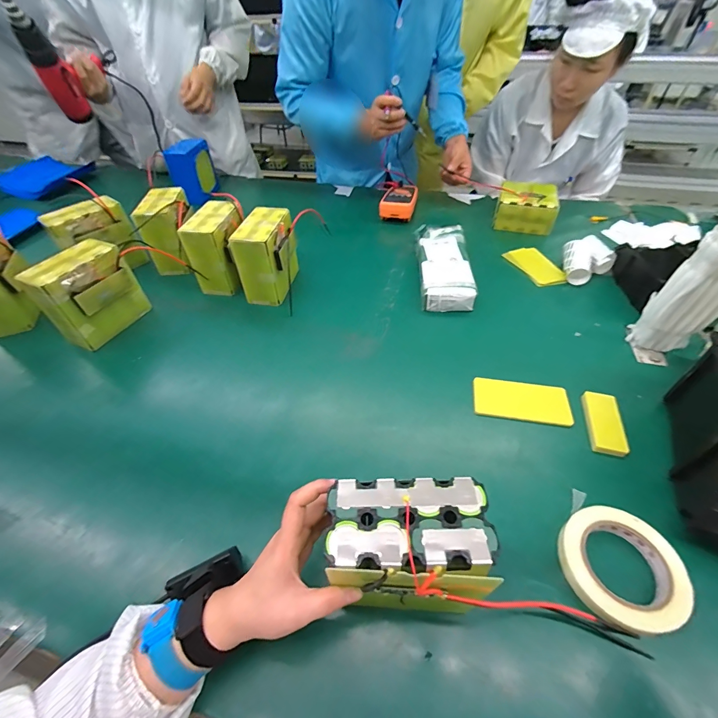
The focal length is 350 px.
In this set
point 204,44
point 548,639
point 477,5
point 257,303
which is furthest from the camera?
point 477,5

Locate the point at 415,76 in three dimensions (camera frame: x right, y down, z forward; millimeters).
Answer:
(152, -763, 936)

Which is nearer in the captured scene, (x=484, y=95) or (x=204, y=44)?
(x=204, y=44)

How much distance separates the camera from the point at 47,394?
58.1 centimetres

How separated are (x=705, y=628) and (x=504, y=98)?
1263 mm

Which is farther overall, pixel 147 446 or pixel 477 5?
pixel 477 5

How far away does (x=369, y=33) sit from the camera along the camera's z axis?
0.833m

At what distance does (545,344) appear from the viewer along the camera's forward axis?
621 millimetres

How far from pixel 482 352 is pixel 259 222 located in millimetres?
486

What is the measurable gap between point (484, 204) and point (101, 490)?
111.3 centimetres

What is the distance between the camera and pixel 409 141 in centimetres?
113.0

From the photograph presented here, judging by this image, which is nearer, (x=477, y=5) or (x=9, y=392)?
(x=9, y=392)

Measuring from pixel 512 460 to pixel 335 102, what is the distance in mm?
1008

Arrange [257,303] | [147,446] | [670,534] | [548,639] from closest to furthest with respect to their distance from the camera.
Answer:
[548,639], [670,534], [147,446], [257,303]

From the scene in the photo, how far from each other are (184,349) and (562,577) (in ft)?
2.258

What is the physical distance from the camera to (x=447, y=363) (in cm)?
60.4

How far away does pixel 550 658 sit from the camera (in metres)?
0.333

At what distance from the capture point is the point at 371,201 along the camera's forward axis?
1097 millimetres

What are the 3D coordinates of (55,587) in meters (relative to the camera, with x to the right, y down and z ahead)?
(-0.333, 0.251, 0.381)

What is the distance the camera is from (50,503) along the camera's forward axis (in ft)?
1.462

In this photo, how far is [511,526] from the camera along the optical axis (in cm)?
41.3

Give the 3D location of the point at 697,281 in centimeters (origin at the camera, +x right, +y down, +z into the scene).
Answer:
(48.4, -11.1, 49.6)

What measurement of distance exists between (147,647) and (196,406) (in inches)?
13.05
